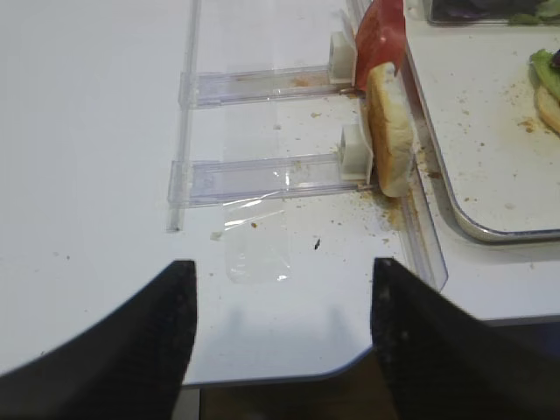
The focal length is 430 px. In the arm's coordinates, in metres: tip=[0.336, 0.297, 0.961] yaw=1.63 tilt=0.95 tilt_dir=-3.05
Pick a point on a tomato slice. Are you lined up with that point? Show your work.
Tomato slice: at (381, 32)
Spot straight below the gripper: (295, 383)
Error right in the picture ~ 0.073 m
Error up in the picture ~ 0.232 m
Picture right, in the arm's axes = (cos(yaw), sin(yaw)) = (cos(1.63), sin(1.63)) = (-0.059, 0.998)
Picture up, in the arm's axes = (-sin(yaw), cos(yaw)) = (-0.998, -0.059)
Move = error right * picture right + error up * picture up = 0.073 * (-0.059, 0.998) + 0.232 * (-0.998, -0.059) = (-0.236, 0.059) m
Goal = tip + move = (0.336, 0.297) + (-0.236, 0.059) = (0.100, 0.356) m
Distance to move = sqrt((-0.236)**2 + 0.059**2) = 0.243 m
Lined up (within 0.02 m)? 0.243 >= 0.02, so no
